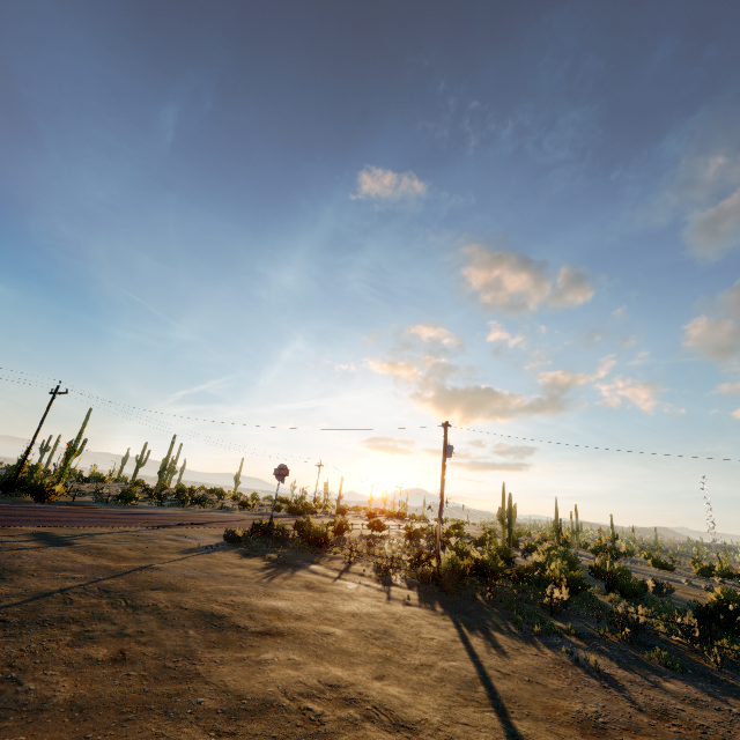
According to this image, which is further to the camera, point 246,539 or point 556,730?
point 246,539

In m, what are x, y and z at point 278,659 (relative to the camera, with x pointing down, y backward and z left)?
(6.03, -7.71, 1.91)

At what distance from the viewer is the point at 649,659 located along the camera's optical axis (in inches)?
461

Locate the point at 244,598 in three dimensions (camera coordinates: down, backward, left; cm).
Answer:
(690, -1117, 379)

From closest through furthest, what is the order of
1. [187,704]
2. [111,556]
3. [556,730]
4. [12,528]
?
1. [187,704]
2. [556,730]
3. [111,556]
4. [12,528]

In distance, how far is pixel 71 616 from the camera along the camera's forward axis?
821 centimetres

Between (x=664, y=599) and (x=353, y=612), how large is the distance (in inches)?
1021

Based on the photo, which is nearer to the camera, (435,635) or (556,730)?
(556,730)

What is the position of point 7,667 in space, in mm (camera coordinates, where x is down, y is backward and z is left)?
(4841, -6016, 5893)

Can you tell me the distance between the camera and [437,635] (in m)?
10.8

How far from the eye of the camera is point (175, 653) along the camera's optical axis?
7309 millimetres

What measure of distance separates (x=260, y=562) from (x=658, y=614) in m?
19.8

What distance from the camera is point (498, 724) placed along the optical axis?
21.5ft

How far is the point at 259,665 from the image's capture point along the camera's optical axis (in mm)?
7348

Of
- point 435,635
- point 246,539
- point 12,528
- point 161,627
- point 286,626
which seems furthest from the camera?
point 246,539

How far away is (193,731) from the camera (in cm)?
519

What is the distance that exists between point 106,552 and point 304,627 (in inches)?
373

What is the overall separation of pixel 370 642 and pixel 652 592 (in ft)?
89.2

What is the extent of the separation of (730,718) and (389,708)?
8.22 m

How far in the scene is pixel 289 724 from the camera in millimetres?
5656

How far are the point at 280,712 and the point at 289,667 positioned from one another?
5.32 feet

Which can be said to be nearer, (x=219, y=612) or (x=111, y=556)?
(x=219, y=612)

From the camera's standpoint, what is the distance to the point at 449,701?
7094mm
